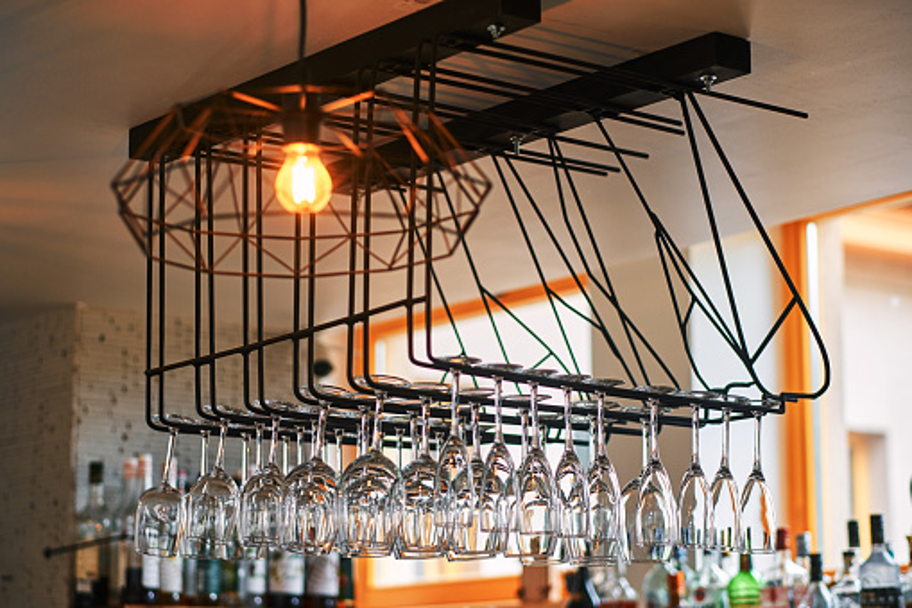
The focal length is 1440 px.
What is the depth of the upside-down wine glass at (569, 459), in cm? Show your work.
Edges: (564, 388), (576, 539)
Real size ≈ 21.5 cm
Size in the image = √((576 − 564)² + (539 − 388)²) = 151 px
Distance = focal length × real size ÷ size in the image = 1440 × 21.5 ÷ 151 = 205.0 cm
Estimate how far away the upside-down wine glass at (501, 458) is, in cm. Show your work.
Edges: (497, 378), (500, 552)
Real size ≈ 24.1 cm
Size in the image = √((500 − 497)² + (552 − 378)²) = 174 px
Distance = focal length × real size ÷ size in the image = 1440 × 24.1 ÷ 174 = 199.4 cm
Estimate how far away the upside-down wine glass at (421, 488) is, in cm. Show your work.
Edges: (424, 398), (423, 559)
Real size ≈ 22.4 cm
Size in the image = √((424 − 423)² + (559 − 398)²) = 161 px
Distance = focal length × real size ÷ size in the image = 1440 × 22.4 ÷ 161 = 200.3 cm
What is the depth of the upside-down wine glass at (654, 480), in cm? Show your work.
Edges: (650, 400), (657, 561)
Real size ≈ 23.4 cm
Size in the image = √((657 − 650)² + (561 − 400)²) = 161 px
Distance = focal length × real size ÷ size in the image = 1440 × 23.4 ÷ 161 = 209.3 cm
